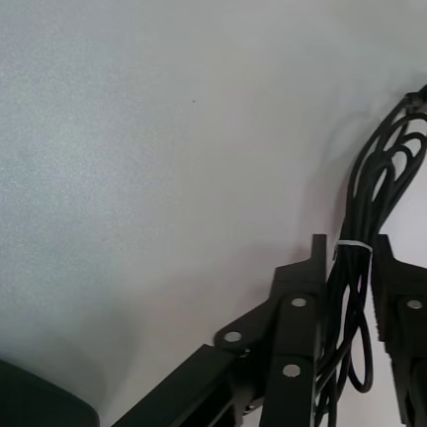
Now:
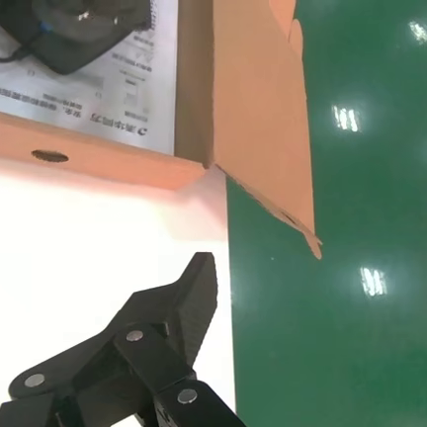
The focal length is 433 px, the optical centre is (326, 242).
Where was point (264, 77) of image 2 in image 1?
out of view
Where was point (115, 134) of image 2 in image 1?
out of view
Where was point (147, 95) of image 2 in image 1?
out of view
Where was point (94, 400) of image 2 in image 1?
on the gripper
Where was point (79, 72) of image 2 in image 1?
out of view
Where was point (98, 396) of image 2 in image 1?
on the gripper
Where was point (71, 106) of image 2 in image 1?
out of view
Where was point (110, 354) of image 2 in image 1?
on the gripper
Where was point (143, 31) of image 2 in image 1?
out of view
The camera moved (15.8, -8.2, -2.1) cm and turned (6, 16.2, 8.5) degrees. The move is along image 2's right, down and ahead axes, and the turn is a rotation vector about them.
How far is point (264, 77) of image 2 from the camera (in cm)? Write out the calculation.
Same point in image 1: out of view, so can't triangulate
Estimated depth ≈ 37.6 cm
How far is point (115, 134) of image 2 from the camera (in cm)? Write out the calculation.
Same point in image 1: out of view, so can't triangulate
Estimated depth ≈ 29.8 cm
